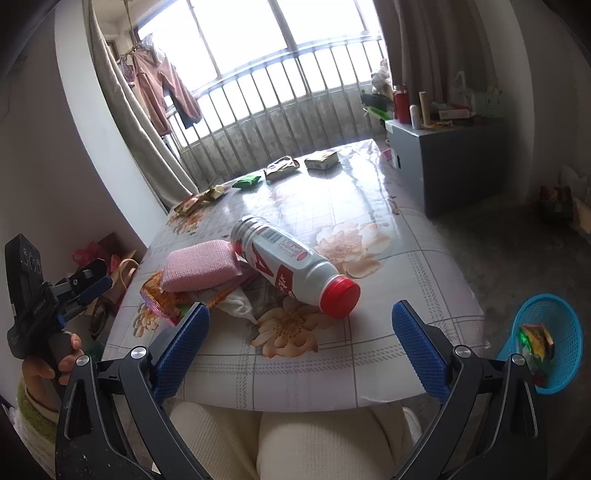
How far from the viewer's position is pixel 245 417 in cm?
18.0

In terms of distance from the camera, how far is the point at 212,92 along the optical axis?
1.675 meters

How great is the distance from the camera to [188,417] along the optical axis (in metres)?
0.177

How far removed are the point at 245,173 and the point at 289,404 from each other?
91.71 inches

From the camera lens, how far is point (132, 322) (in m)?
0.320

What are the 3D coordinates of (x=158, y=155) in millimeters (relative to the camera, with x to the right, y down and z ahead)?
(-886, -537, 1111)

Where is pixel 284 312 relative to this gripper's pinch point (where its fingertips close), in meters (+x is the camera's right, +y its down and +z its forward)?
(-0.022, 0.043, 0.120)

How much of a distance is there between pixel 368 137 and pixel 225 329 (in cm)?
220.0

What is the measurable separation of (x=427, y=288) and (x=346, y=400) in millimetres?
135

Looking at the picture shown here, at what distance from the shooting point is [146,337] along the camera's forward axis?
281 millimetres

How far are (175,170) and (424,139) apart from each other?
147.2cm

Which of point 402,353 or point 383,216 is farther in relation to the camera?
point 383,216

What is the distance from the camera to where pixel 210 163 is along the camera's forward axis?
2.146 meters

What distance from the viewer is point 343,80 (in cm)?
163.1

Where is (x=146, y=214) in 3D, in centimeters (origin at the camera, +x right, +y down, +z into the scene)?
(-88.1, -15.9, 104.8)

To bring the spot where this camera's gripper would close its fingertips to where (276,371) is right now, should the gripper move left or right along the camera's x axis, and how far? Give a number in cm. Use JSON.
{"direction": "left", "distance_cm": 2.7}

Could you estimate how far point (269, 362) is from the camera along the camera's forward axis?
0.670ft

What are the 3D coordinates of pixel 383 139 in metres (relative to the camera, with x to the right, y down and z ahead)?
(0.755, -0.967, 1.879)

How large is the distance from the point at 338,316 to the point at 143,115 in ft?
5.335

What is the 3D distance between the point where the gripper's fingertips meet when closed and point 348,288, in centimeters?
7.8

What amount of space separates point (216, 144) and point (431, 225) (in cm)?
225.2

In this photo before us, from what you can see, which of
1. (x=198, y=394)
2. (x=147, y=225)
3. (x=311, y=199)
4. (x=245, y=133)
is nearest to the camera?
(x=198, y=394)

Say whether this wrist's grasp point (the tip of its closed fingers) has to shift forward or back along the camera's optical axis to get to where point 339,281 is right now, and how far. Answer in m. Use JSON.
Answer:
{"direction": "forward", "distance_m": 0.072}

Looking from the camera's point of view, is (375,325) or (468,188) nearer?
(375,325)

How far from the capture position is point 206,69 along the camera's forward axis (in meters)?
1.574

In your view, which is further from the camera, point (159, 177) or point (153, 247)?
point (159, 177)

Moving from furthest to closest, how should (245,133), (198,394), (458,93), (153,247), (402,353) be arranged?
(245,133), (458,93), (153,247), (198,394), (402,353)
